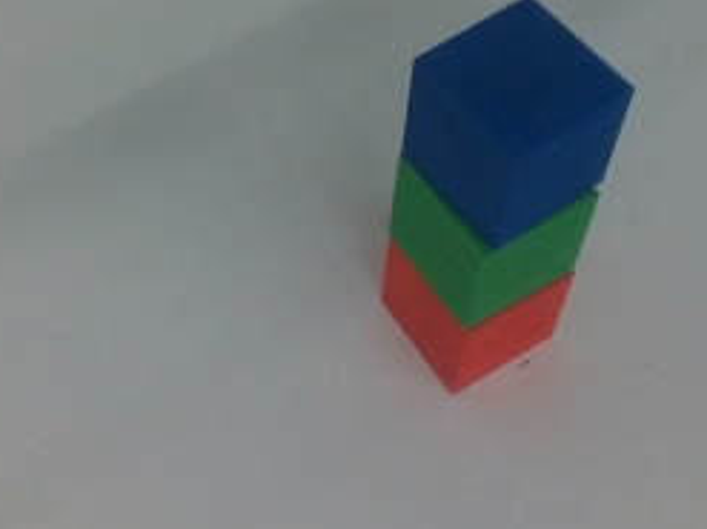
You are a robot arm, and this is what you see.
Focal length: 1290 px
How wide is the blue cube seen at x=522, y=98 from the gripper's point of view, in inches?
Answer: Around 2.6 in across.
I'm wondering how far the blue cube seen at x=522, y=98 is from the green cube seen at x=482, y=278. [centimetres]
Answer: Estimated: 7.1 cm.
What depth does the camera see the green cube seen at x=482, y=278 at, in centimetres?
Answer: It's 42.8 cm away.
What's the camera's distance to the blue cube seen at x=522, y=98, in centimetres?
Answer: It's about 39.0 cm away.
